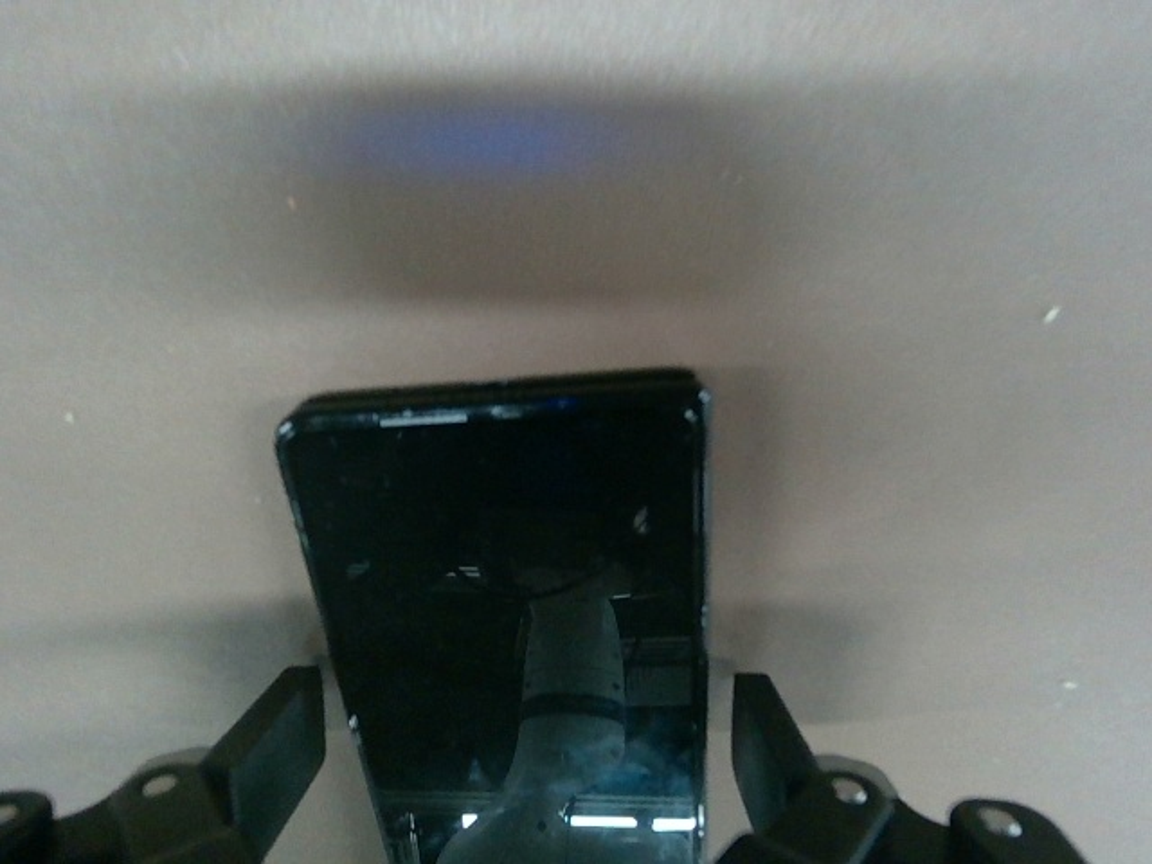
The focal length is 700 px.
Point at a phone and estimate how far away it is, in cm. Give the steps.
Pixel: (501, 535)
Endpoints: (323, 616), (704, 616)
Size in the image = 704 - 323 = 381 px
True size ≈ 6.9 cm
Depth = focal length · true size / size in the image = 700 · 6.9 / 381 = 12.7 cm
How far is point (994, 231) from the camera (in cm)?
10.9
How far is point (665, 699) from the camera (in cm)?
13.2
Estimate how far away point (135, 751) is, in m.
0.153
